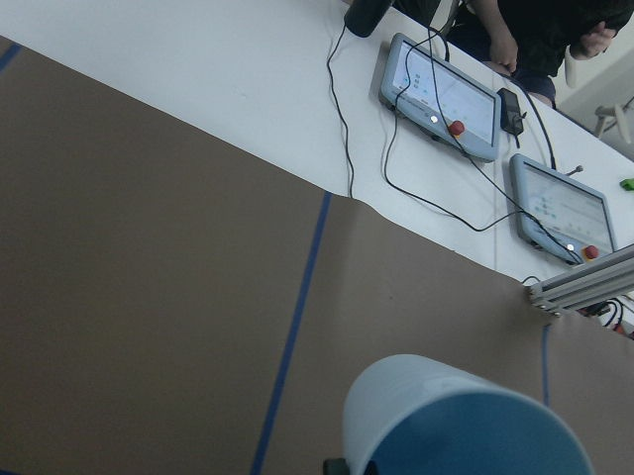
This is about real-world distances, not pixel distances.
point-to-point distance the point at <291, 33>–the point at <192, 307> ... 0.631 meters
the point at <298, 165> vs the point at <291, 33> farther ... The point at <291, 33>
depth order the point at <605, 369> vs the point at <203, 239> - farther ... The point at <605, 369>
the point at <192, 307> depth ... 0.470 meters
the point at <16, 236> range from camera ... 0.422 meters
